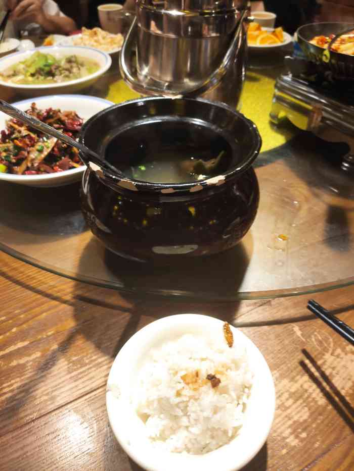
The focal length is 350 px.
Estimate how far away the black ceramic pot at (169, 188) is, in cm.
37.3
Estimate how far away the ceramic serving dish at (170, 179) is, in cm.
37.3
